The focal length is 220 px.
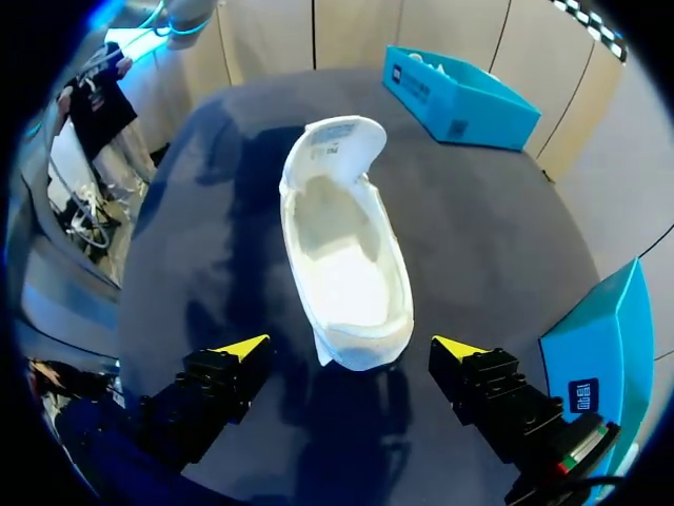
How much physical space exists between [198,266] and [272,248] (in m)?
0.113

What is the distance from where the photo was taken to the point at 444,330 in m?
0.230

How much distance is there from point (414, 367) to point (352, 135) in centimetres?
22.6

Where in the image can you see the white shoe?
(343, 248)

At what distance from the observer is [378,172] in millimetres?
333

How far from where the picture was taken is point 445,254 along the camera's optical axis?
274 millimetres

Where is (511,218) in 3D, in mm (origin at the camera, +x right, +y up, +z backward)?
(279, 71, -311)

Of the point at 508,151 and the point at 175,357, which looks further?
the point at 508,151

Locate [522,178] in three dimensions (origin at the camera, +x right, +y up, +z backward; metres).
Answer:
(0.390, 0.184, -0.370)

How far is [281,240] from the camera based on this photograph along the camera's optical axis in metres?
0.272

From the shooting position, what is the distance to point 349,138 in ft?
0.473

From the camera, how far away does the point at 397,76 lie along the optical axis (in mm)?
438

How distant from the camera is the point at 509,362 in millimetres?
64

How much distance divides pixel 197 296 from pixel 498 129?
64.7 centimetres

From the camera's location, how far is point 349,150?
157 mm

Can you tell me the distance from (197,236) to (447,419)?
0.407 metres

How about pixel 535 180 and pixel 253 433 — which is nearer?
pixel 253 433

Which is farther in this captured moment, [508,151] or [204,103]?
[204,103]
